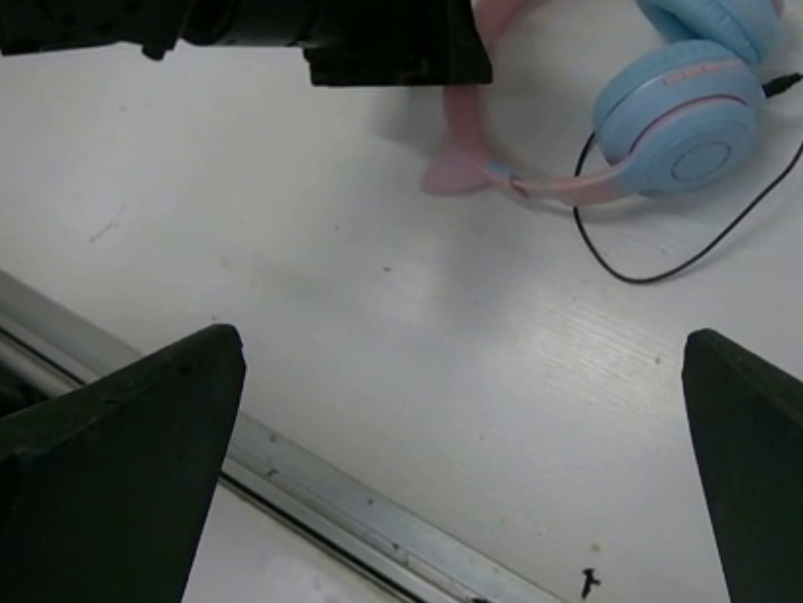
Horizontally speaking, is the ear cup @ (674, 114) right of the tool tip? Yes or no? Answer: Yes
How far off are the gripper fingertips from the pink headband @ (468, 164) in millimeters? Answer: 361mm
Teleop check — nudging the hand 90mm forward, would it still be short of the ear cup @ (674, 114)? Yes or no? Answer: Yes
